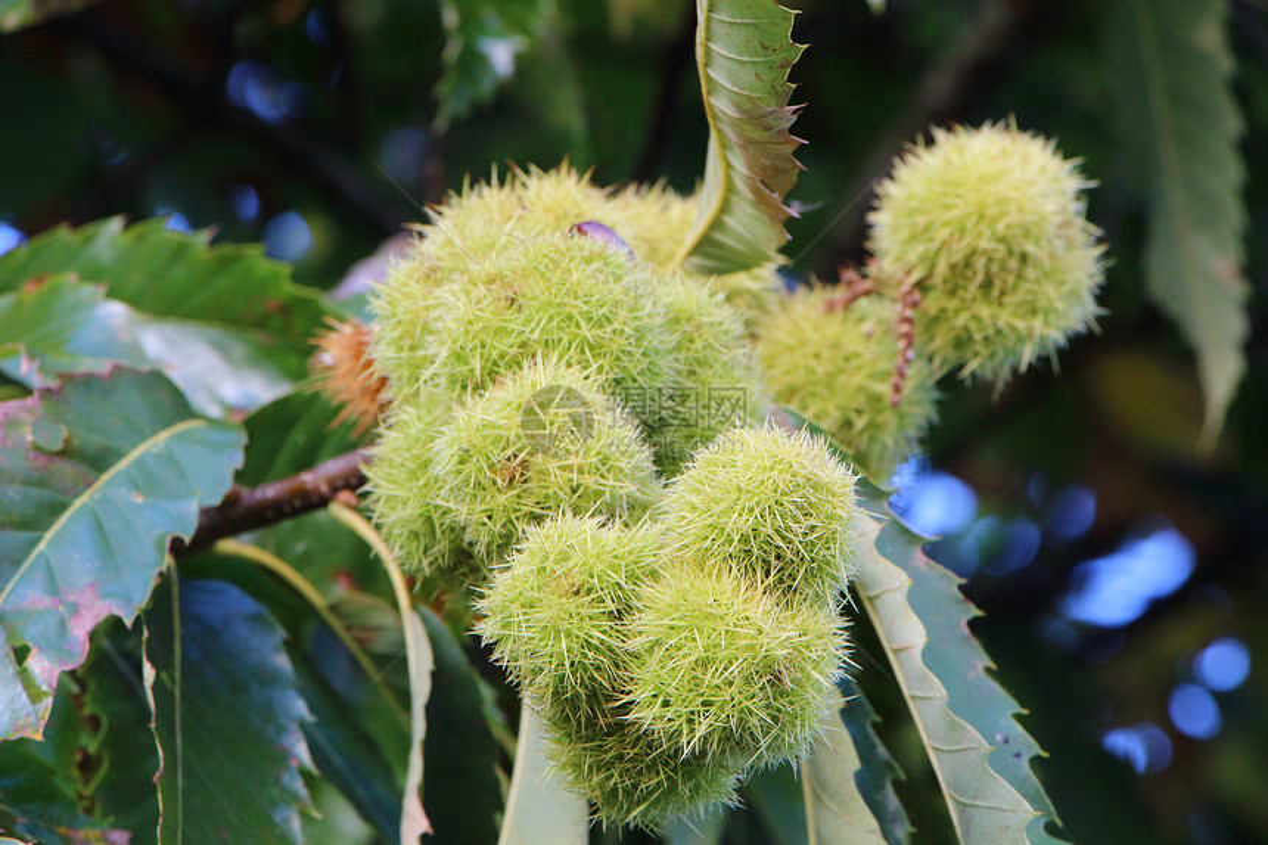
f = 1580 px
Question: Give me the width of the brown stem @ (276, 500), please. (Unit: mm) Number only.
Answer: 10

